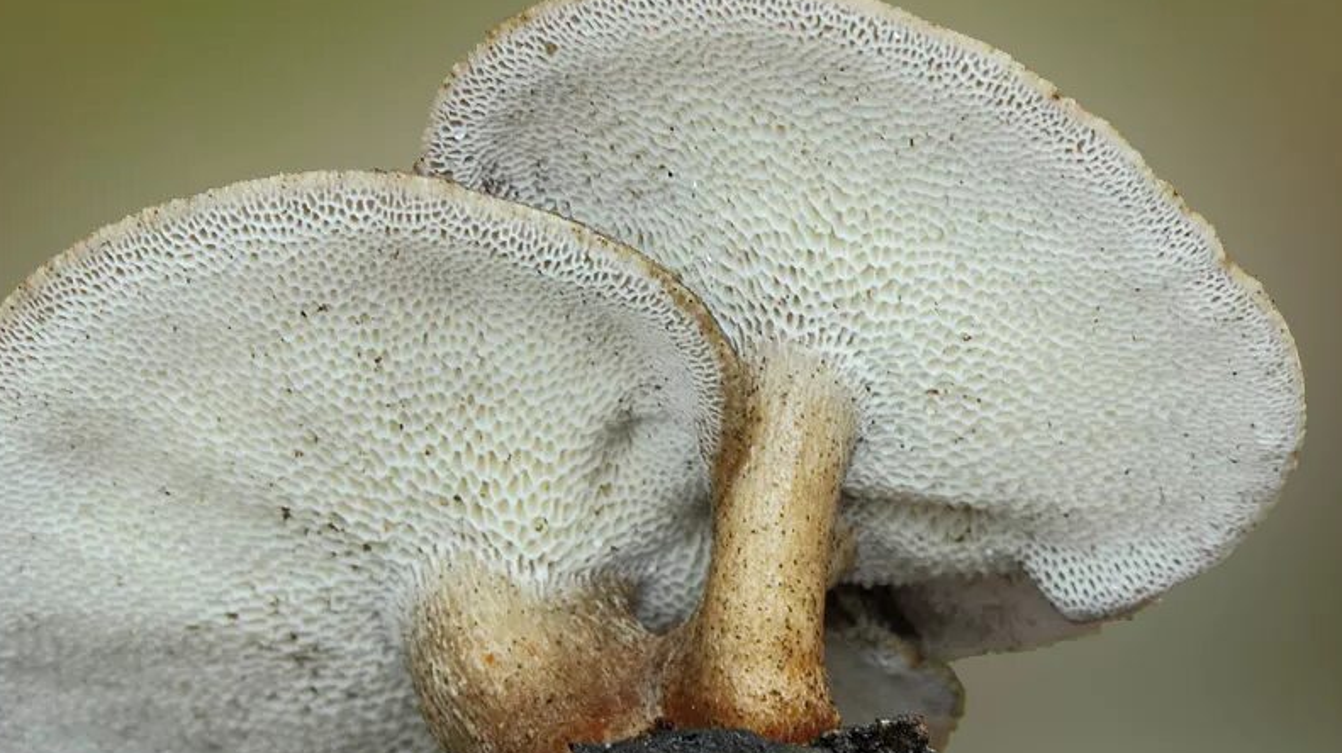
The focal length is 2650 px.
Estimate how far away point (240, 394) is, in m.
0.110
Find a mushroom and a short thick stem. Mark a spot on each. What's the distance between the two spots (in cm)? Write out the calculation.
Mushroom: at (894, 316), depth ≈ 11.4 cm
Short thick stem: at (769, 563), depth ≈ 11.3 cm
Offset in the image plane ≈ 1.2 cm
Depth offset = 11.4 - 11.3 = 0.1 cm
Total distance = √(offset in the image plane² + depth offset²) = √(1.2² + 0.1²) = 1.2 cm
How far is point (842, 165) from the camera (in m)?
0.110
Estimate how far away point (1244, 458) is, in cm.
11.7
